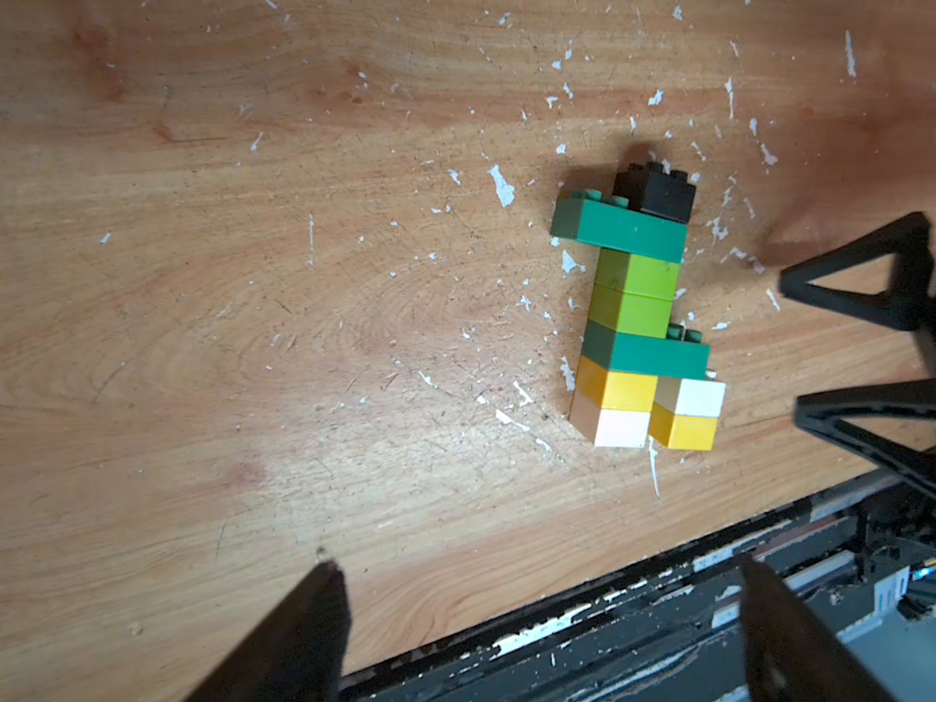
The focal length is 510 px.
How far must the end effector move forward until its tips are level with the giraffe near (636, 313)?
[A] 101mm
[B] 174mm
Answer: [B]
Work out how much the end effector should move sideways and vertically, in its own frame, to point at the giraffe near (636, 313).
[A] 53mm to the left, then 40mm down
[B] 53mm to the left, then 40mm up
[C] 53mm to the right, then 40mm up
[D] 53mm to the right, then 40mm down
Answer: [D]
